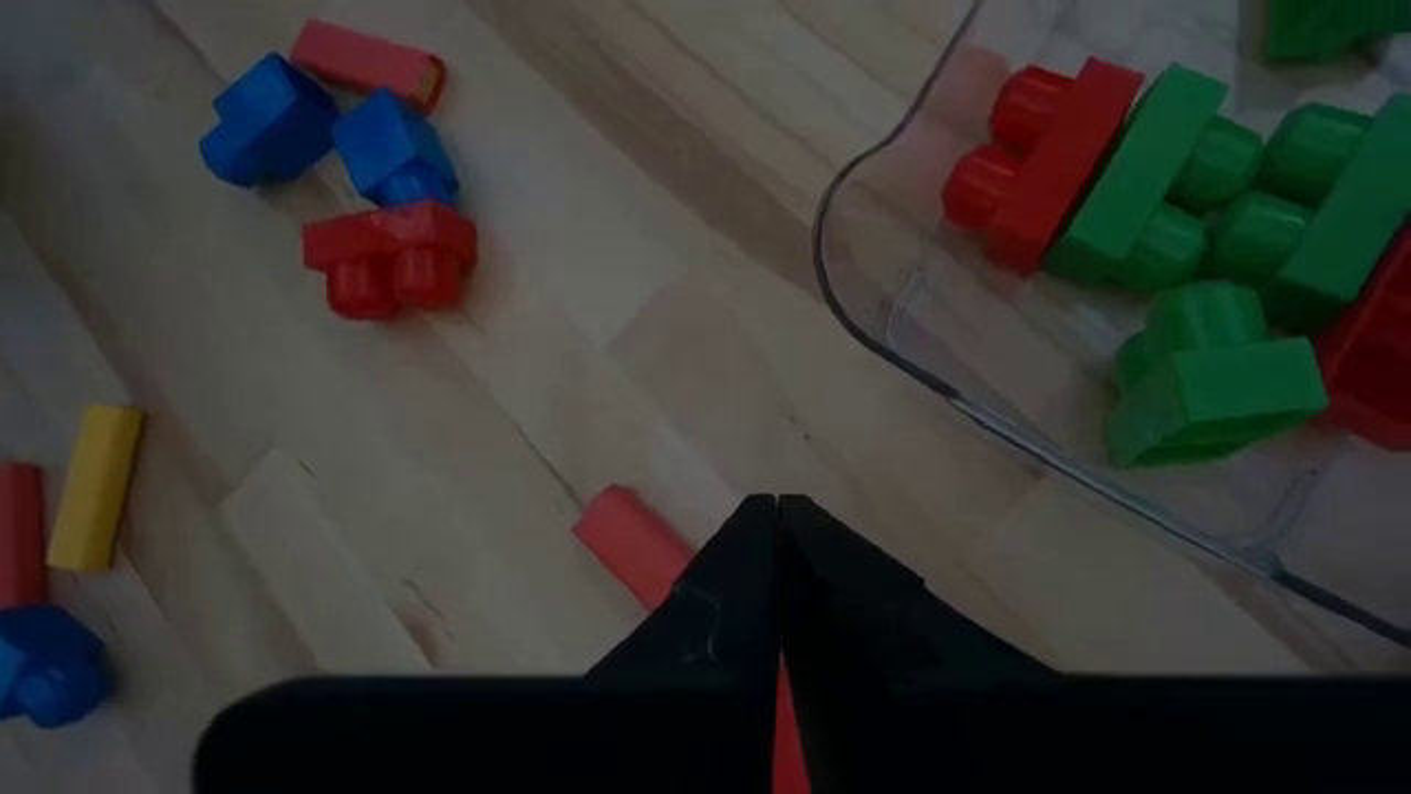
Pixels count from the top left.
Question: If the photo were rotated 180 degrees, which side would the red block located at [1017, 184] end up on, left or right?
Answer: left

Question: Should a centred tool travel away from or towards the right side of the frame to grab the yellow bar located at [100, 464]?
Answer: away from

Question: In a mirror-image copy of this photo, is the red block located at [1017, 184] to the left or right of the red bar located at [23, 477]?
Answer: left

Question: If the gripper always grabs whichever remaining object is closest to the camera, would it grab the red bar located at [23, 477] later than the red block located at [1017, 184]?
Answer: yes

Question: Suppose the image is cut down the middle and the two halves trade places. Would the red bar located at [23, 477] then sit in the right-hand half?
Answer: yes

Question: Dragging both straight at the camera, does the small green plastic block located at [1182, 164] reach it before the yellow bar located at [100, 464]?
Answer: yes

